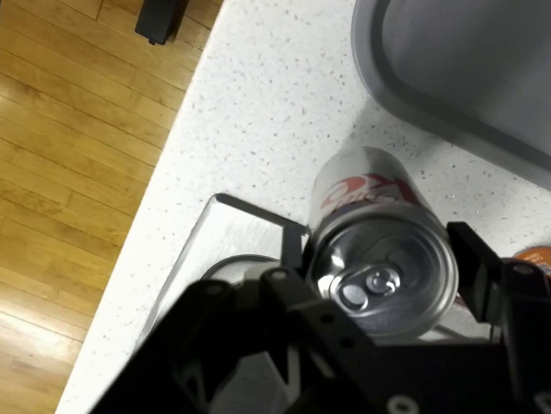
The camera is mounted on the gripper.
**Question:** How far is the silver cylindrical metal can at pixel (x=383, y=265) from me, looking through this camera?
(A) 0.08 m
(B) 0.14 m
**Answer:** B

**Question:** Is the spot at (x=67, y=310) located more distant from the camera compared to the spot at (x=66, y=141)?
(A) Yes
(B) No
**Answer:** A

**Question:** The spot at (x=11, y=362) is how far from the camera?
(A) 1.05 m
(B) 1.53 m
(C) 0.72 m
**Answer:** B

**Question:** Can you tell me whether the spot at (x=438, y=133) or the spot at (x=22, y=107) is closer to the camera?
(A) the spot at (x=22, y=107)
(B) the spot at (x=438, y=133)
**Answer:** B

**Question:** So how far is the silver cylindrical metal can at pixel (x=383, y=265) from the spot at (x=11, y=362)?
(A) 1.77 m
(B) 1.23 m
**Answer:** A

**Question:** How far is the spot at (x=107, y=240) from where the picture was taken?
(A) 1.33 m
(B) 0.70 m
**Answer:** A

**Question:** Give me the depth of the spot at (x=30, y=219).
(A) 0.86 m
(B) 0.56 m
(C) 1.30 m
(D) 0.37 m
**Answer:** C

